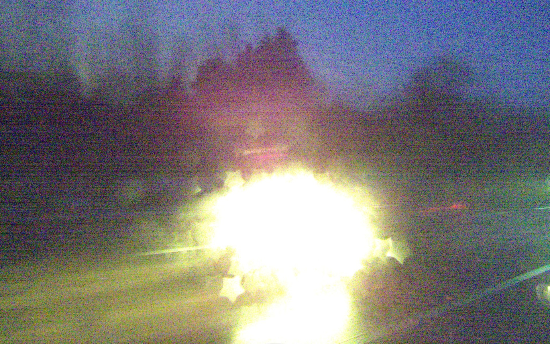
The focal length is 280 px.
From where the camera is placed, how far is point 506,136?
3179 centimetres

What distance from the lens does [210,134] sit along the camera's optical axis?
17.4 meters

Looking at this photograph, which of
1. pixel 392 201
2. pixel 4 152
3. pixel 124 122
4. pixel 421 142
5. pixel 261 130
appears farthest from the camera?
pixel 421 142

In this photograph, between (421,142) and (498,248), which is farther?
(421,142)

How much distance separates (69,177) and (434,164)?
2731cm

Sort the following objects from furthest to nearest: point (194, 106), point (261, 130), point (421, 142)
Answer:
point (421, 142) → point (261, 130) → point (194, 106)

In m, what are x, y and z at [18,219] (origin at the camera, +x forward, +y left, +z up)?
(8.20, 7.51, -1.28)

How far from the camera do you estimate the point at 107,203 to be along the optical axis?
10929 millimetres

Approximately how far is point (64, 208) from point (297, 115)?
14628 mm

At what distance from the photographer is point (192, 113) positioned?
19143mm

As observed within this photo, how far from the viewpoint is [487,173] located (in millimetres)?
28299

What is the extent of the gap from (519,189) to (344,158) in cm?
2119

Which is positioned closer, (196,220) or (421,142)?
(196,220)

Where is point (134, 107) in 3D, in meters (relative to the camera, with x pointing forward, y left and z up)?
(15.37, 7.77, 3.48)

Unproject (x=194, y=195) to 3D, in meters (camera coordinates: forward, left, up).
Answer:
(13.07, 3.82, -0.93)

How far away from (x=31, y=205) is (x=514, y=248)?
46.6 ft

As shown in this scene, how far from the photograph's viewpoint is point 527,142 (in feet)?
123

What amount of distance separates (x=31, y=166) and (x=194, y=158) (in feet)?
21.9

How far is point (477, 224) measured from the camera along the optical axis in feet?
20.6

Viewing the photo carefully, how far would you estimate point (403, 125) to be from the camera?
22017mm

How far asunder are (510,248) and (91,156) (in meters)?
15.1

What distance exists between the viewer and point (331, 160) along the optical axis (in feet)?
65.2

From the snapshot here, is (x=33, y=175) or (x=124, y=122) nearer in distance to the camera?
(x=33, y=175)
